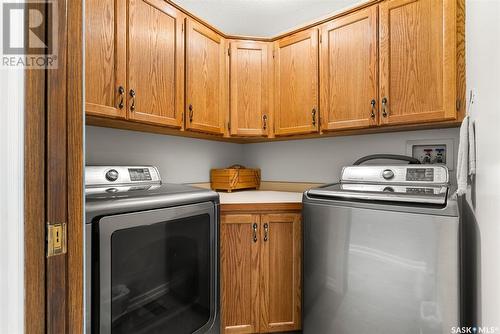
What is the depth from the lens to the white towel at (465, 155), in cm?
109.3
